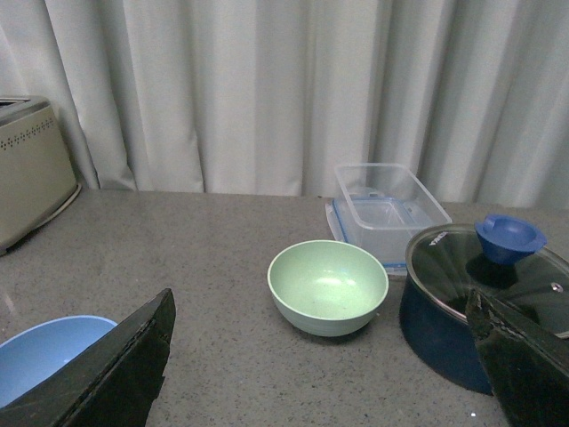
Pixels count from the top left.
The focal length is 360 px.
Looking at the gripper, you'd find the green bowl @ (329,285) off to the right in this shot.
The blue bowl @ (38,351) is the target; the vertical direction the green bowl @ (329,285) needs to travel in the image is down.
The side of the image the green bowl @ (329,285) must move toward to reach the blue bowl @ (38,351) is the left.
